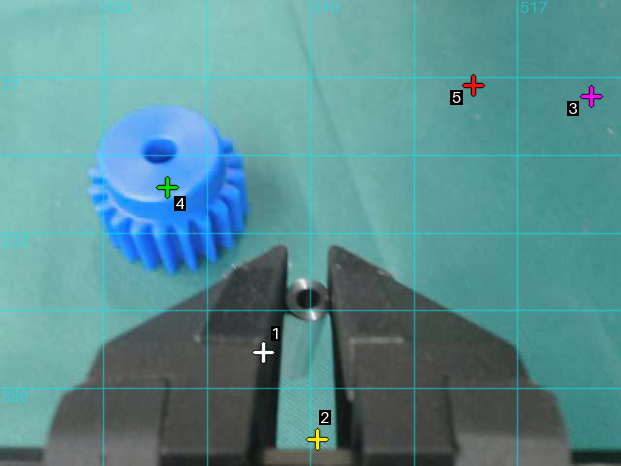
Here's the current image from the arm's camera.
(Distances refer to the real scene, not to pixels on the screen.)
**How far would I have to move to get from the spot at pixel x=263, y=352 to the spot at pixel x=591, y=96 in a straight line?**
Around 29.4 centimeters.

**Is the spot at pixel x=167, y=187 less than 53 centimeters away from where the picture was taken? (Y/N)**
Y

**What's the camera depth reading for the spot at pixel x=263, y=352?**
10.1 centimeters from the camera.

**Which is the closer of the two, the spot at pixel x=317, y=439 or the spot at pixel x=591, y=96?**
Going with the spot at pixel x=317, y=439.

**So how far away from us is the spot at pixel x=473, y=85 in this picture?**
About 33.4 centimeters.

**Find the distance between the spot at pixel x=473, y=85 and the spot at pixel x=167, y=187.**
About 17.9 centimeters apart.

